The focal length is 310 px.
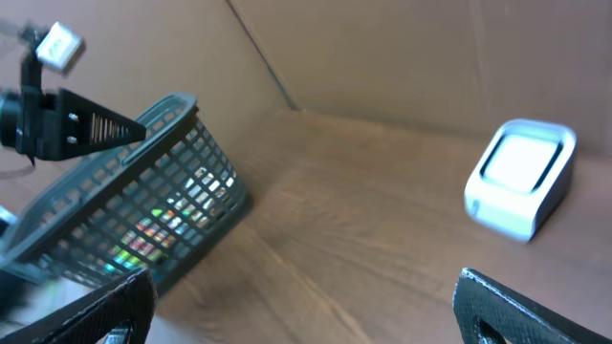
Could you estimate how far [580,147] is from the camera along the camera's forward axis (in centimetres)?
43.4

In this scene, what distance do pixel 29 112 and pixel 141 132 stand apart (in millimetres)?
91

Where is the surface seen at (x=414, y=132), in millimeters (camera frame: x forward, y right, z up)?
(647, 232, 80)

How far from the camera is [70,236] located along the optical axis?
0.518m

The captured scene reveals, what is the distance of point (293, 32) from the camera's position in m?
0.770

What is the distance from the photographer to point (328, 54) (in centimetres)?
72.2

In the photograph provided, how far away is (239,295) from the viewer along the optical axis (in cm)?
56.6

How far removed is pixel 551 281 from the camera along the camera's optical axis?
349 millimetres

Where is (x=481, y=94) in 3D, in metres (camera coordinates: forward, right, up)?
(0.491, 0.284, 0.122)

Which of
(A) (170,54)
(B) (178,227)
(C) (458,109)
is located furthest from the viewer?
(A) (170,54)

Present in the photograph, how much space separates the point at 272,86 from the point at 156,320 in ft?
2.660

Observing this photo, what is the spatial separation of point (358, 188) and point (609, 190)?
356 mm

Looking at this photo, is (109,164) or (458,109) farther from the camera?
(109,164)

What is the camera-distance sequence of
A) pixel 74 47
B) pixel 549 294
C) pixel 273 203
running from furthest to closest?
pixel 273 203 > pixel 549 294 > pixel 74 47

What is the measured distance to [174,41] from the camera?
919mm

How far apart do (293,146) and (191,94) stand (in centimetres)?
39.5

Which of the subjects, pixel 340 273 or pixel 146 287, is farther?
pixel 340 273

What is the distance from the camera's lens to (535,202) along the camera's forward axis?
0.358 m

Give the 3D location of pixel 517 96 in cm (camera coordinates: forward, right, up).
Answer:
(44.9, 31.3, 10.9)

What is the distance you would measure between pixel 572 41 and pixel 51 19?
103.5 centimetres

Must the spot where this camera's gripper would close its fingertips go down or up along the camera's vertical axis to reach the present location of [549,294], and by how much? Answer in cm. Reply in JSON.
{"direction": "down", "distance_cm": 10.3}

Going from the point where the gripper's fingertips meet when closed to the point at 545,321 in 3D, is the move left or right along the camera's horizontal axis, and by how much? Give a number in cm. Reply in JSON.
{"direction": "right", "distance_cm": 4.9}

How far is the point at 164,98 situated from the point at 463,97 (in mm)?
671

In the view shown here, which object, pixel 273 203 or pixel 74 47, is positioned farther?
pixel 273 203

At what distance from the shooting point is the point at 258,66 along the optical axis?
42.62 inches

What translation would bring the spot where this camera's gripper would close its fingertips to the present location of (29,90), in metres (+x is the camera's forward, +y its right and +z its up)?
(0.186, -0.250, 0.108)

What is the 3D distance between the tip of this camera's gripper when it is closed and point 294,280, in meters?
0.461
